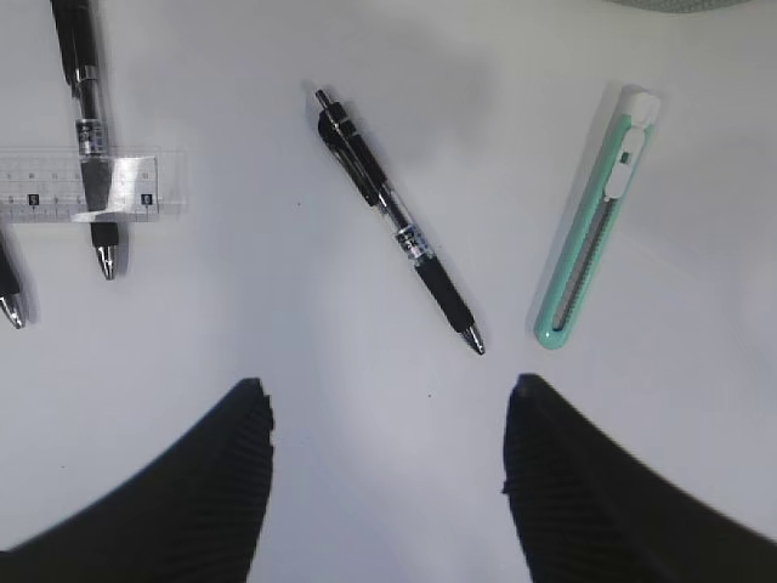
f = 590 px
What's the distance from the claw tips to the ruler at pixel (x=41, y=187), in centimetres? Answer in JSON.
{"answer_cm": 22.6}
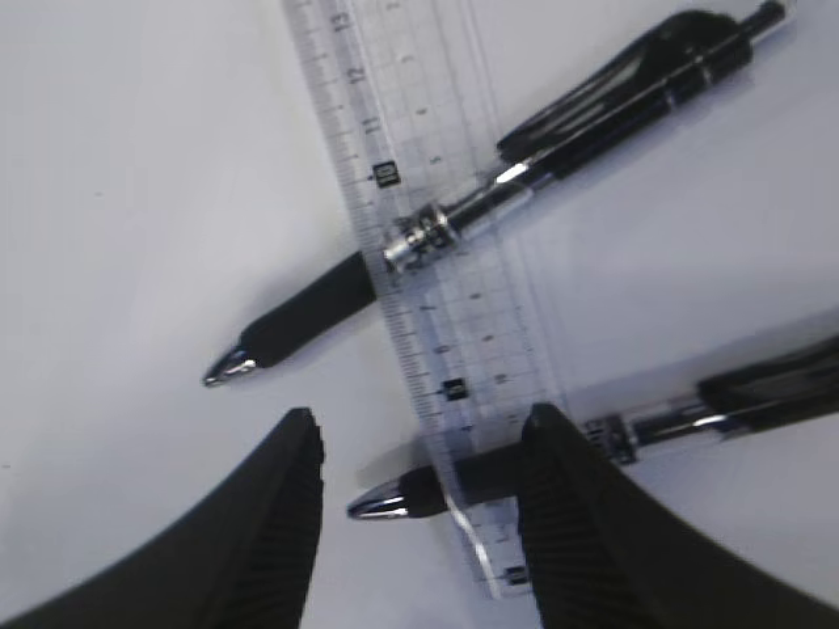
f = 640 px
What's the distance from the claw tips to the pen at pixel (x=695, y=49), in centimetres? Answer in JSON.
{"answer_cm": 8.9}
